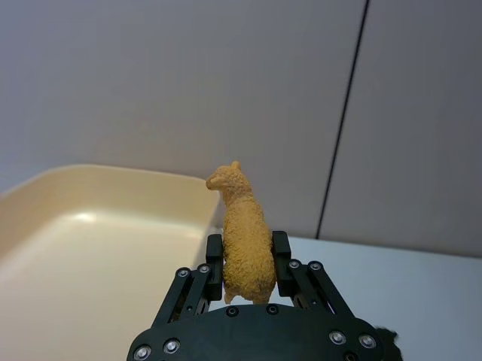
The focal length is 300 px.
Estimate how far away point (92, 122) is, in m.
0.391
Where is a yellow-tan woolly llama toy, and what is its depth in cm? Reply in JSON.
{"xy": [242, 238], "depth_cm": 16.2}
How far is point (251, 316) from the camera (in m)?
0.112
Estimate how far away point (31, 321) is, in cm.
29.6
